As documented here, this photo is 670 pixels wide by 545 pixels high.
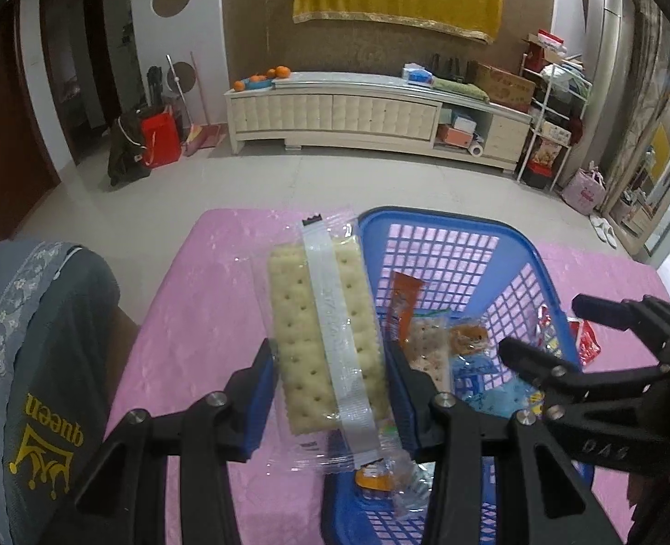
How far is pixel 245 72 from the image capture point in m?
1.364

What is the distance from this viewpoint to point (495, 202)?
3.969 ft

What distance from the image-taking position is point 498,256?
0.798ft

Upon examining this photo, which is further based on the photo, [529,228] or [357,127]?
[357,127]

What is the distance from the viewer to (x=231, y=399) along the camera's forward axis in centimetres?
7.6

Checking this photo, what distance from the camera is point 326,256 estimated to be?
118 millimetres

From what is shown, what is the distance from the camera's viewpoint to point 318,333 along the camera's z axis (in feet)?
0.361

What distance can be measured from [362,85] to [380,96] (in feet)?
0.352

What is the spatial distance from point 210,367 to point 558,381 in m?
0.289

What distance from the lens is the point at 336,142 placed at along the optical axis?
1.375 meters

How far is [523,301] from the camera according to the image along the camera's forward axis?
0.701 feet

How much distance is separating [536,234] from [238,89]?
1.661 m

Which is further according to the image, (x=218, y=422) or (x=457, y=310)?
(x=457, y=310)

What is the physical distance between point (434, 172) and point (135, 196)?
5.262ft

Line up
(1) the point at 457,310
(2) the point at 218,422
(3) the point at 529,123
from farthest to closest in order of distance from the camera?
1. (3) the point at 529,123
2. (1) the point at 457,310
3. (2) the point at 218,422

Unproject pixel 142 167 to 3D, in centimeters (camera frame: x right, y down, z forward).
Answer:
(-112.6, -61.8, 128.2)

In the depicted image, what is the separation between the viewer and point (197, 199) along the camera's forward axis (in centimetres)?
116.1

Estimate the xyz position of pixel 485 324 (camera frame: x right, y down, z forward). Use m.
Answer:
(0.159, 0.055, 0.263)

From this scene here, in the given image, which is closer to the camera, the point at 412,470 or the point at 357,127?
the point at 412,470

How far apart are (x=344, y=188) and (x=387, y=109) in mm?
499

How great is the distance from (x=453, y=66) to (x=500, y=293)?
5.386 feet

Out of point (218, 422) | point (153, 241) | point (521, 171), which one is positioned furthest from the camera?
point (521, 171)

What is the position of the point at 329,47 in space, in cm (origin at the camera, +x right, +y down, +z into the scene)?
(-2.2, -128.9, 123.4)
